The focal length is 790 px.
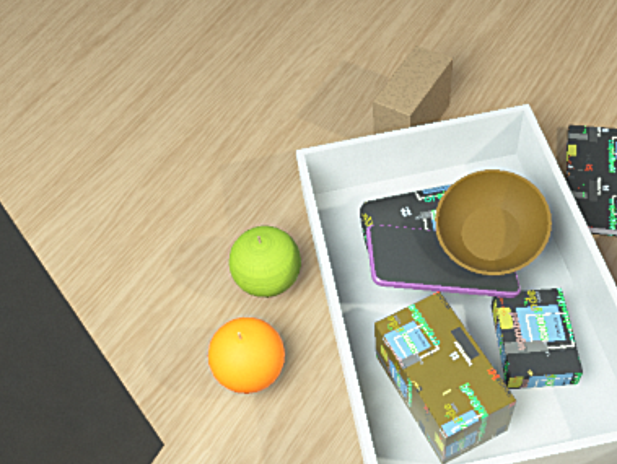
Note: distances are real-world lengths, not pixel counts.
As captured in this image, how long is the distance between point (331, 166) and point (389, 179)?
0.079m

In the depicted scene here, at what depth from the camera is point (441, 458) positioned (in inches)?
27.86

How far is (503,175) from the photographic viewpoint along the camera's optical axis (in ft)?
2.571

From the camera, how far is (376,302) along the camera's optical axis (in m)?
0.826

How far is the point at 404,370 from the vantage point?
0.701 m

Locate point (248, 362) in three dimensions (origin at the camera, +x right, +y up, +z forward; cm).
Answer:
(-5.6, -12.1, 73.3)

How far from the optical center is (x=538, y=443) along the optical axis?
722mm

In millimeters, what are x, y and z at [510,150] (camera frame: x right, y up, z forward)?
(234, 94, 917)

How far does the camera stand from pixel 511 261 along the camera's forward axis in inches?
30.47

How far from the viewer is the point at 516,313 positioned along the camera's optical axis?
77.1 centimetres

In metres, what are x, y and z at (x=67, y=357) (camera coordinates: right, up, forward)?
(-0.152, -0.079, 0.500)

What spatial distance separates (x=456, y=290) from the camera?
2.499 feet

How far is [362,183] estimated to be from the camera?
36.05 inches
